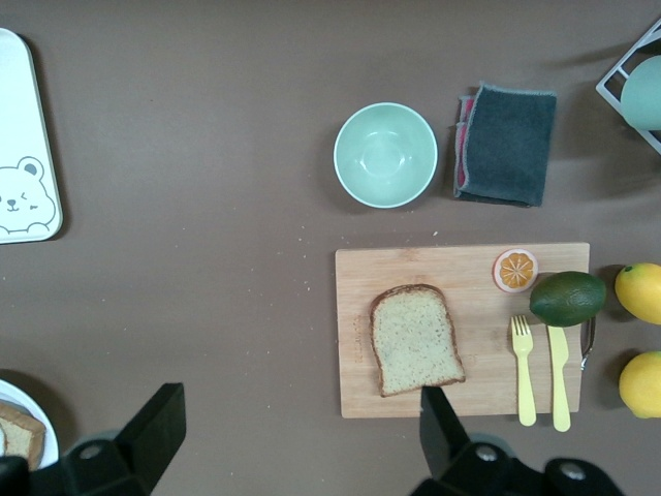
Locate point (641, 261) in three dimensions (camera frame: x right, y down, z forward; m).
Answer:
(0.404, 0.016, 0.517)

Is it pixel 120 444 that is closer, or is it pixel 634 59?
pixel 120 444

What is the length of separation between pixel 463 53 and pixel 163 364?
1.887 feet

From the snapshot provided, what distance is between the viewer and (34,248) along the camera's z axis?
54.7 cm

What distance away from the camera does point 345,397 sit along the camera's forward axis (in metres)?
0.55

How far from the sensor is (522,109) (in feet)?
1.57

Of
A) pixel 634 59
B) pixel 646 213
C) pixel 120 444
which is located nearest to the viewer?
pixel 120 444

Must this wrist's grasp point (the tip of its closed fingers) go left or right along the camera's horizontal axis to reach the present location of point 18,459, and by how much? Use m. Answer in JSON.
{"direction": "left", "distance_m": 0.078}

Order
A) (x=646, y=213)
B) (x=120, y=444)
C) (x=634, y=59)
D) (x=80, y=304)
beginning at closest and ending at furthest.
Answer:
1. (x=120, y=444)
2. (x=634, y=59)
3. (x=646, y=213)
4. (x=80, y=304)

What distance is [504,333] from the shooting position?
0.53m

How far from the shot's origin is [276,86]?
0.50 m

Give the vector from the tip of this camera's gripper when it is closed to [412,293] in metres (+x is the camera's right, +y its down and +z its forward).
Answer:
(0.114, -0.002, 0.357)

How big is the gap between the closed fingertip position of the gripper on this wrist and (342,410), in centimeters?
42.4

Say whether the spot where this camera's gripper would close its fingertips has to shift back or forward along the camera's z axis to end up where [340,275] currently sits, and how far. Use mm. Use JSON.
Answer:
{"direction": "forward", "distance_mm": 360}

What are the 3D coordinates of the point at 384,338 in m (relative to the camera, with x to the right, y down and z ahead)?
(0.069, 0.118, 0.531)

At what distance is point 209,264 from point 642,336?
59.3 centimetres

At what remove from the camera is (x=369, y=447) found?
0.57 metres

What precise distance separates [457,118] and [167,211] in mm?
394

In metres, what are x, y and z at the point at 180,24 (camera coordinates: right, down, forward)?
(-0.191, -0.282, 0.495)

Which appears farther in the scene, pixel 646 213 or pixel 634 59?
pixel 646 213

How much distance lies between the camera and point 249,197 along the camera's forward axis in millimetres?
525

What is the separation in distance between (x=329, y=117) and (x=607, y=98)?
34.3 centimetres

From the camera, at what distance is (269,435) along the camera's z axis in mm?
577

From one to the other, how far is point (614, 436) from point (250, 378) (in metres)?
0.52

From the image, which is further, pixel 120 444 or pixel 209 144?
pixel 209 144

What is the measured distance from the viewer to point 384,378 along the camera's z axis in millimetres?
541

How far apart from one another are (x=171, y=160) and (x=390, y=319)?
1.165ft
